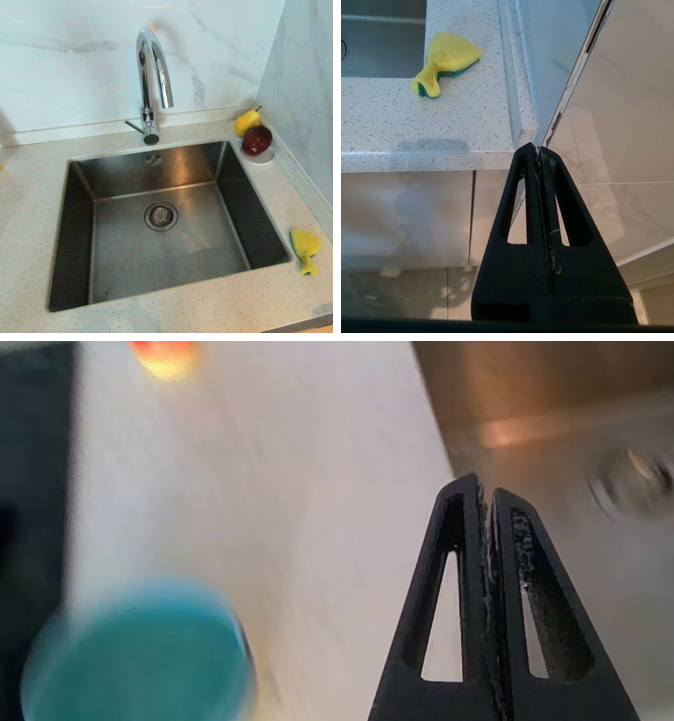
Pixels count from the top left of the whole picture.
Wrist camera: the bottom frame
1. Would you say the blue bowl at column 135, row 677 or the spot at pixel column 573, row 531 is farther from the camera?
My answer is the spot at pixel column 573, row 531.
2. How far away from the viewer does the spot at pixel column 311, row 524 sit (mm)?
Its depth is about 457 millimeters.
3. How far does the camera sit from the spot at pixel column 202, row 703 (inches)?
14.8 inches, roughly.
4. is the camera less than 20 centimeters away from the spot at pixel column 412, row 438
Nope
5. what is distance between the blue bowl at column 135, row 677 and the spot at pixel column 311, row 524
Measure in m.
Around 0.154 meters.
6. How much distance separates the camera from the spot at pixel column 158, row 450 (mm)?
About 508 millimeters.
